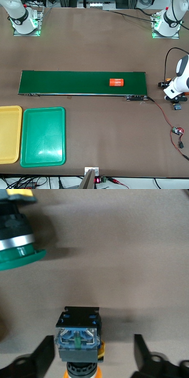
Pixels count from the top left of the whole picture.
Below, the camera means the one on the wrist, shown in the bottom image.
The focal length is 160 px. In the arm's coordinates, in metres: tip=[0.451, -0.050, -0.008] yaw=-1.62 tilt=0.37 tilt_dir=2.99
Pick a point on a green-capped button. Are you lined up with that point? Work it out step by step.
Green-capped button: at (9, 239)
Spot straight below the gripper: (94, 340)
Gap right in the image ~ -0.045 m
Gap up in the image ~ 0.107 m
Image right, in the arm's axes = (cos(yaw), sin(yaw)) = (cos(-1.62), sin(-1.62)) = (-0.049, -0.999)
Image up, in the arm's axes = (-sin(yaw), cos(yaw)) = (0.999, -0.049)
Move = gap right * image right + gap up * image up = -0.045 * (-0.049, -0.999) + 0.107 * (0.999, -0.049) = (0.109, 0.040) m
New position = tip + move = (0.451, -0.050) + (0.109, 0.040) = (0.560, -0.010) m
Distance to move = sqrt(0.109**2 + 0.040**2) = 0.116 m
Lined up (within 0.02 m)? 0.116 >= 0.02, so no
